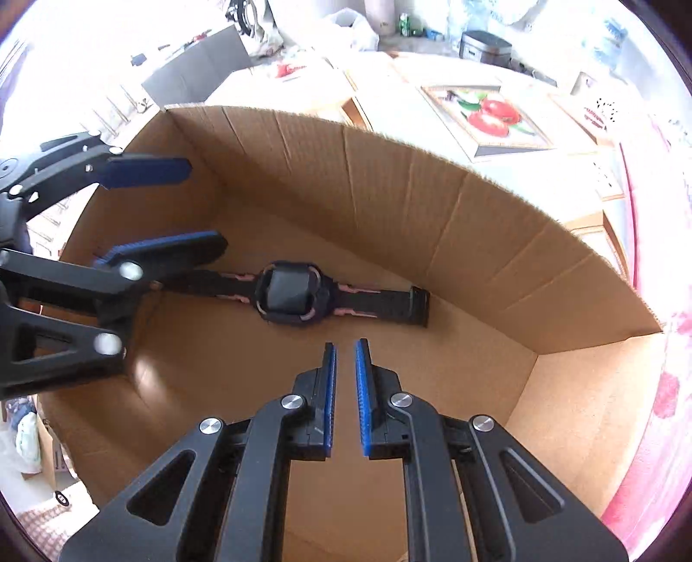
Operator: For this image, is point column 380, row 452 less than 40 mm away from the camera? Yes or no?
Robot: No
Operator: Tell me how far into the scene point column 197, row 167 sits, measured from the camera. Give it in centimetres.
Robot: The camera is 17.0 cm from point column 197, row 167.
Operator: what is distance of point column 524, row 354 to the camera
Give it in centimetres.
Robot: Approximately 15.7 cm.
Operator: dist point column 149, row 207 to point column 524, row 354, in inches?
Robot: Close to 11.4 in.
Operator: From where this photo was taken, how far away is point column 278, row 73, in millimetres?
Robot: Point column 278, row 73 sits about 286 mm away.
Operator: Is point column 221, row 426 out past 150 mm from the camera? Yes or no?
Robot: No
